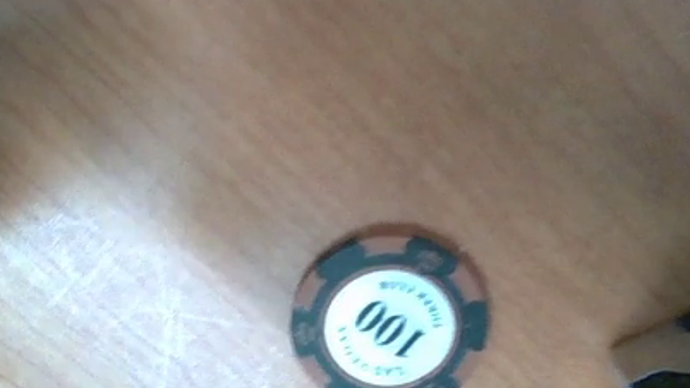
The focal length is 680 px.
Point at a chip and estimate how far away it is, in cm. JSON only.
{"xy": [390, 309], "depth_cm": 13.5}
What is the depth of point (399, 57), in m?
0.123
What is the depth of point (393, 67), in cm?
12.4
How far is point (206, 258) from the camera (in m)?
0.136
